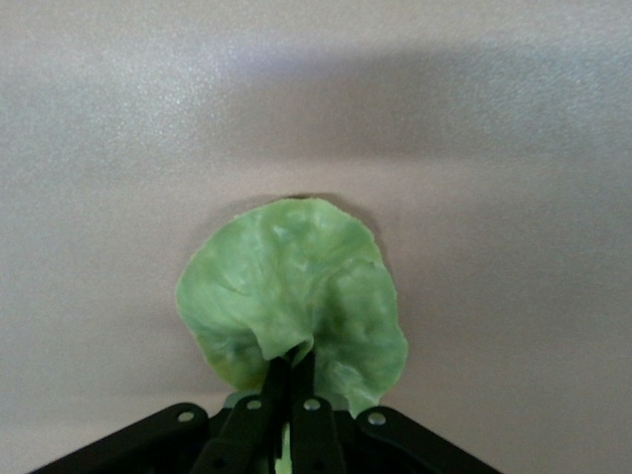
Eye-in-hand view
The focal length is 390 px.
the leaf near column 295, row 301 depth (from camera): 13.4 centimetres
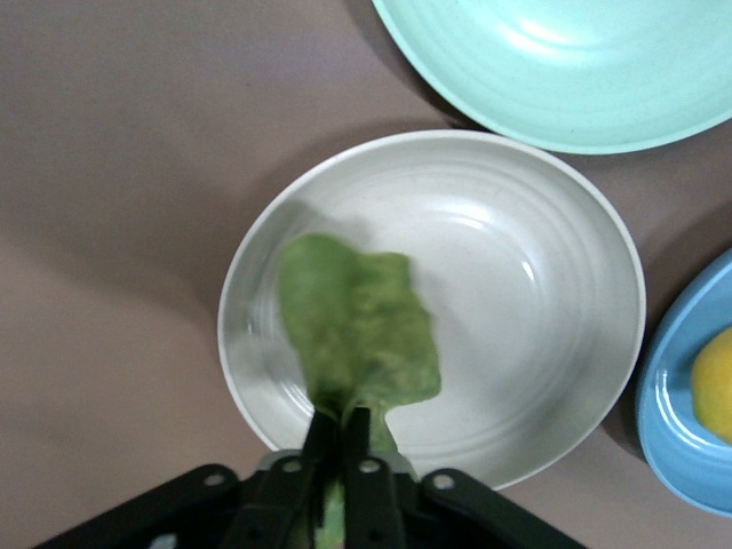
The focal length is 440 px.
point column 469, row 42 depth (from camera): 16.6 centimetres
